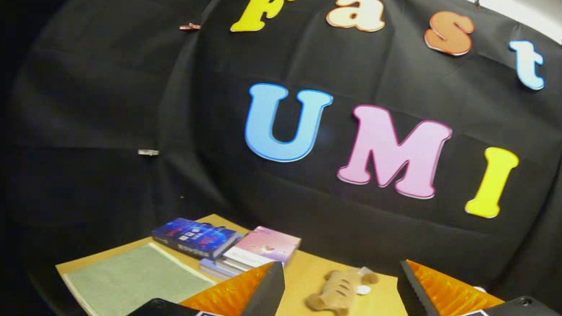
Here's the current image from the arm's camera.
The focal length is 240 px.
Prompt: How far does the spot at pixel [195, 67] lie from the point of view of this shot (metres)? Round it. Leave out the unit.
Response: 1.15

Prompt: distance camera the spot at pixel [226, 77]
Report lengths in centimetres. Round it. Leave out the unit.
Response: 106

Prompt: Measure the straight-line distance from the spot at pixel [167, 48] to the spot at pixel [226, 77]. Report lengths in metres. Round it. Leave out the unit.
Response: 0.43

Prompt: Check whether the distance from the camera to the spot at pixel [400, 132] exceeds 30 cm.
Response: Yep

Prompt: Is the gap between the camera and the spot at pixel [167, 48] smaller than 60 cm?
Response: Nope

